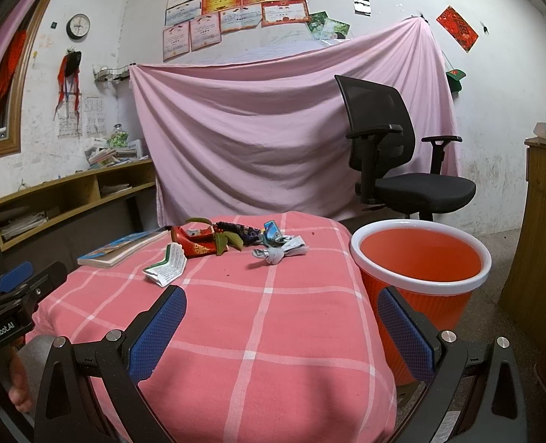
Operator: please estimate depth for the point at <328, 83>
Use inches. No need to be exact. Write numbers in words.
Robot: Thirty-nine inches
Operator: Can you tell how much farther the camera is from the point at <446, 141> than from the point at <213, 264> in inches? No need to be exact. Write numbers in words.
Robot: Nineteen inches
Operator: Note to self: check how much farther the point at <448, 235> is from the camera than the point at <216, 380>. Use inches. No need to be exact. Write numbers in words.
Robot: Ten inches
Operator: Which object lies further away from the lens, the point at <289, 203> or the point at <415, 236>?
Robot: The point at <289, 203>
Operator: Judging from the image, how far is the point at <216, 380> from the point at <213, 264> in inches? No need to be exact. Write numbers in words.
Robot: Seven inches
